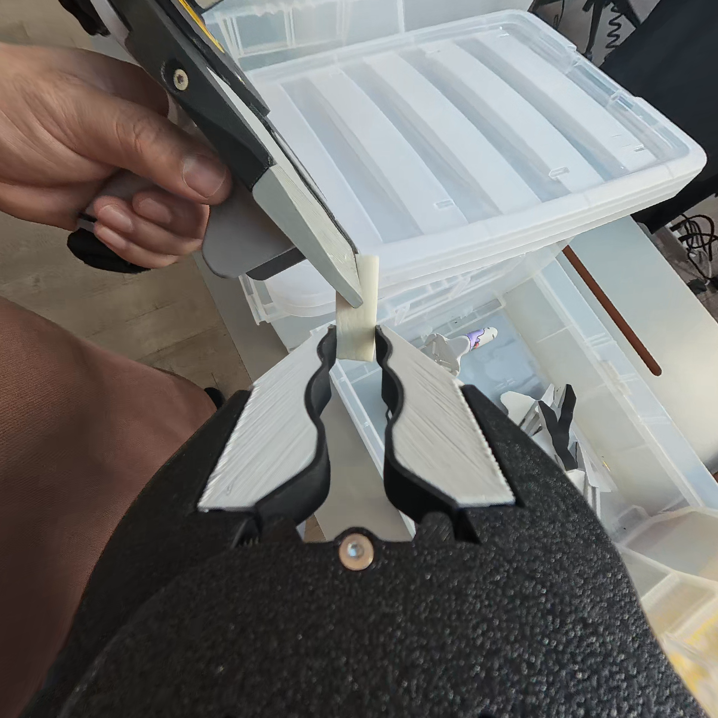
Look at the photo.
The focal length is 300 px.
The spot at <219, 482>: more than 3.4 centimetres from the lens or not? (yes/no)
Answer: yes
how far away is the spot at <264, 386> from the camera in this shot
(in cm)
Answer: 9.6 centimetres
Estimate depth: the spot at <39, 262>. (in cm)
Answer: 117.7 centimetres
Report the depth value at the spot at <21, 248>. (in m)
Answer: 1.184 metres
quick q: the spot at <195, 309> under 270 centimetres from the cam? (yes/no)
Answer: yes
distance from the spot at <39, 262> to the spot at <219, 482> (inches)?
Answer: 66.8 inches
